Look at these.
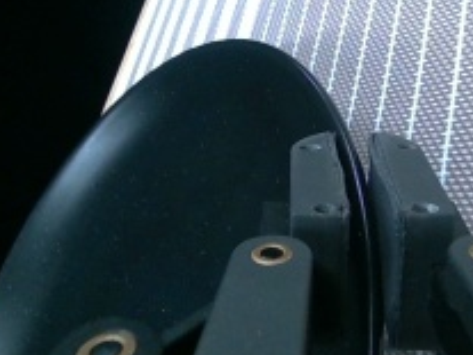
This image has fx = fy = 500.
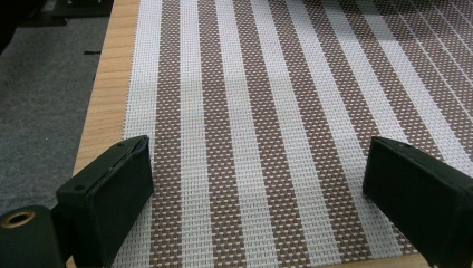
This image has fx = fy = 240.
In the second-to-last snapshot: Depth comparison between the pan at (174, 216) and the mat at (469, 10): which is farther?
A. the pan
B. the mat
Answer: A. the pan
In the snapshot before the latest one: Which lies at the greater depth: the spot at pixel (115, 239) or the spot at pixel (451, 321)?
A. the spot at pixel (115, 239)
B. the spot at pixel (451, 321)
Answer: A. the spot at pixel (115, 239)
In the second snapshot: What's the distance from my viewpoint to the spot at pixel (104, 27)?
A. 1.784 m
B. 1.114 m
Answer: B. 1.114 m
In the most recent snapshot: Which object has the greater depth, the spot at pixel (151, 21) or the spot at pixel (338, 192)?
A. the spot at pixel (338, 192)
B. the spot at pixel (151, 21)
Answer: B. the spot at pixel (151, 21)
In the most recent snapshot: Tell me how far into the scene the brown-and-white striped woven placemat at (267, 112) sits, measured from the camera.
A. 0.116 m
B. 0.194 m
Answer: A. 0.116 m
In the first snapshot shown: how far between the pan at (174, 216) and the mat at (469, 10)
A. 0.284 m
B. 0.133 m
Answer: B. 0.133 m
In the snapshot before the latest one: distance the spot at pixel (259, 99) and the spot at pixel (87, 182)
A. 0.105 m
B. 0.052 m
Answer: A. 0.105 m
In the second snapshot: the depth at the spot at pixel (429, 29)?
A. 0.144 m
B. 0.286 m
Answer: A. 0.144 m
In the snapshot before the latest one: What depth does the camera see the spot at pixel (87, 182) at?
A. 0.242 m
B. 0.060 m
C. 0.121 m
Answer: A. 0.242 m
